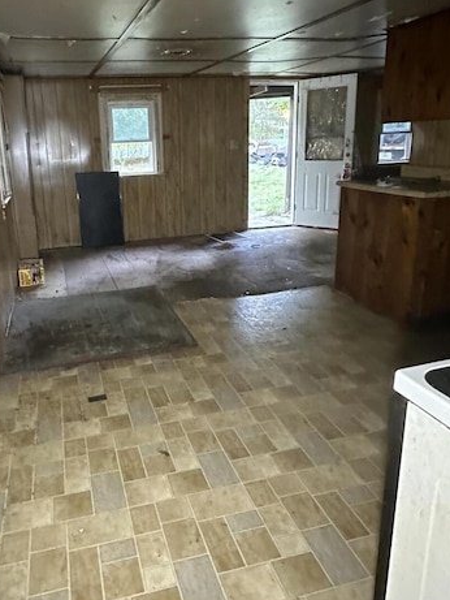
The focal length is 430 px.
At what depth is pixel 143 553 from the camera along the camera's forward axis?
5.32 ft

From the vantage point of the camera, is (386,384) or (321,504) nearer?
(321,504)

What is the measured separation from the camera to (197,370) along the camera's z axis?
108 inches

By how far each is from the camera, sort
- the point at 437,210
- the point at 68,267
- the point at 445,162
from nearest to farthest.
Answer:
the point at 437,210 < the point at 445,162 < the point at 68,267

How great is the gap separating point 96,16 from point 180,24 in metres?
0.63

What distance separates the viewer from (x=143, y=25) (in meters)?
2.72

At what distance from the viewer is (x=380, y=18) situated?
122 inches

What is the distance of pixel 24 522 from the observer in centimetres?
168

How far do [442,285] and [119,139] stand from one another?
4095 mm

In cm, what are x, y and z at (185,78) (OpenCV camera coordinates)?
(-54, -297, 539)

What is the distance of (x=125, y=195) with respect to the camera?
5.57 metres

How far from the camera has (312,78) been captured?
584 cm

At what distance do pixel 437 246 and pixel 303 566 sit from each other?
7.97 feet

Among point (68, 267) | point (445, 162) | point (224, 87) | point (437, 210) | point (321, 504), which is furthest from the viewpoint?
point (224, 87)

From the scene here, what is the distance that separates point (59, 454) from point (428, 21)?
3739mm

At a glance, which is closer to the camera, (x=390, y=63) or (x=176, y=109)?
(x=390, y=63)

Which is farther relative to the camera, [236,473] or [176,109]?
[176,109]

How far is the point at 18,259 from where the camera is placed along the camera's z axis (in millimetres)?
4430

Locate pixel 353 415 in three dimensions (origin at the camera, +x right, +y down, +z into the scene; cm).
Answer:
(62, 56, 243)

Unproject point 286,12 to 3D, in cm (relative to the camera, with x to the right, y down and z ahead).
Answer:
(39, -189, 270)

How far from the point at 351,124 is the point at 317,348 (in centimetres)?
371

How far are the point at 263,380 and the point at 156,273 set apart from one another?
217 cm

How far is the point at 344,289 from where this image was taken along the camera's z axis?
405 centimetres
